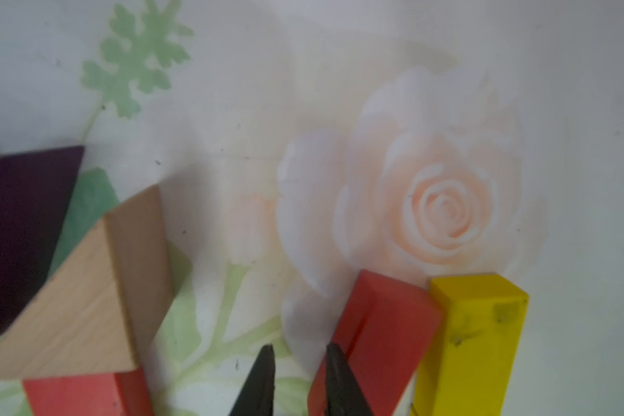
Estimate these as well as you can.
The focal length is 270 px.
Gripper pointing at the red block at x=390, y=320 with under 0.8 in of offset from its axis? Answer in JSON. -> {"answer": false}
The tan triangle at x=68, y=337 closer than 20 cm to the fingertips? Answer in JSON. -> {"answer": true}
